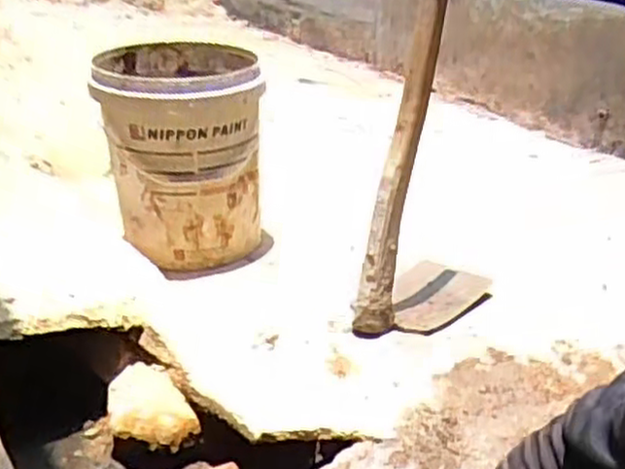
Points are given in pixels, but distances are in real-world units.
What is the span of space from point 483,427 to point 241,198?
70.7 cm

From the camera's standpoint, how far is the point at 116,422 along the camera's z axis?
1.106m

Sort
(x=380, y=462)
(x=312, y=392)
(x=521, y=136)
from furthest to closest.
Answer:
1. (x=521, y=136)
2. (x=312, y=392)
3. (x=380, y=462)

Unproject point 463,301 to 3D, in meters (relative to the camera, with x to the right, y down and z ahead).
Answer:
(0.263, 0.116, 1.291)

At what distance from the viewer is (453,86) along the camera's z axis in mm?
2818

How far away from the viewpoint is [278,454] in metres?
1.115

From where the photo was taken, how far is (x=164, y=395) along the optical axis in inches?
43.95

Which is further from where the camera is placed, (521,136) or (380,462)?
(521,136)

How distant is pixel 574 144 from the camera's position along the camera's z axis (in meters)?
2.464

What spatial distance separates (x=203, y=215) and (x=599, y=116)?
1528mm

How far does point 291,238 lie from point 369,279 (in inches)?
18.41

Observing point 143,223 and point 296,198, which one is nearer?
point 143,223

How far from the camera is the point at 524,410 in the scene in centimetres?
102.3

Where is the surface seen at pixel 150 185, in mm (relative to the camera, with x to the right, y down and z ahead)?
(-293, -87, 1423)

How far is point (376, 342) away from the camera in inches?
45.78

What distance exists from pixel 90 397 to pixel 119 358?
82 millimetres

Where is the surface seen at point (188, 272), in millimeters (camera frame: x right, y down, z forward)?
(-238, 76, 1481)

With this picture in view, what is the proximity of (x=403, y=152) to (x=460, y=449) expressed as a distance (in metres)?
0.455

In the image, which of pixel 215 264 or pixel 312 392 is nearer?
pixel 312 392

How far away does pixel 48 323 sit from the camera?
1.115 m

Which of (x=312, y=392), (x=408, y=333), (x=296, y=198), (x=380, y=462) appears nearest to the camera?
(x=380, y=462)

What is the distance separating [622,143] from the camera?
2332mm

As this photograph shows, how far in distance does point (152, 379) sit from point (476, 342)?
0.508 metres
